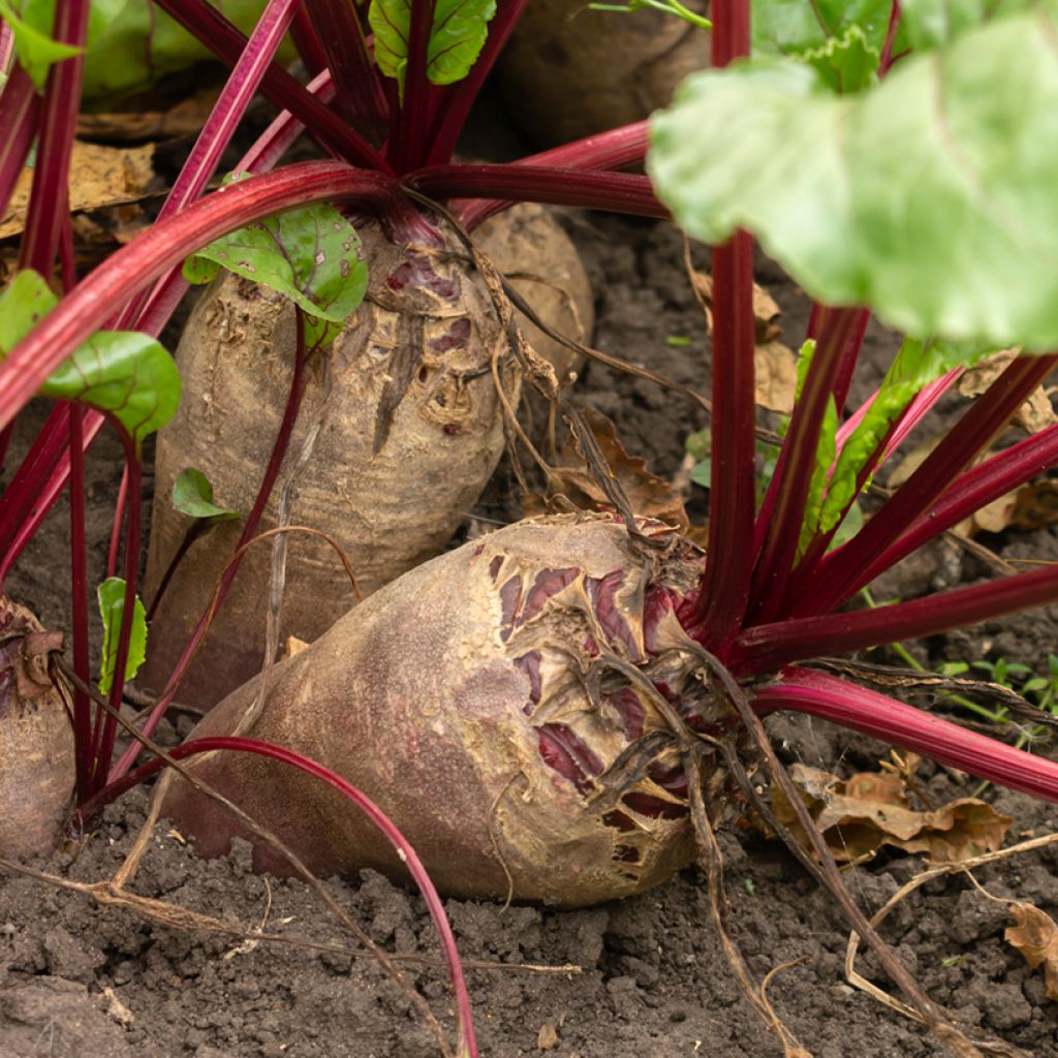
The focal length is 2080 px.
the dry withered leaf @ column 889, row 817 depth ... 57.1 centimeters.
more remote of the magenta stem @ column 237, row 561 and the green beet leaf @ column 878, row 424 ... The magenta stem.
